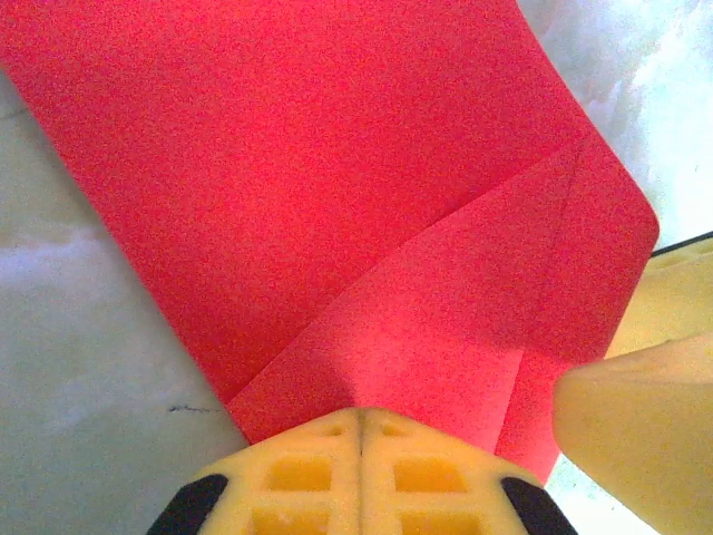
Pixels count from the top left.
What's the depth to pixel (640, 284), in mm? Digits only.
115
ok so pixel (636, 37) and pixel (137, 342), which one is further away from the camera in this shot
pixel (636, 37)
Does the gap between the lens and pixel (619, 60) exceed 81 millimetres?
yes
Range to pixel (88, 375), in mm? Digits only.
64
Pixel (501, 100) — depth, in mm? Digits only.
107
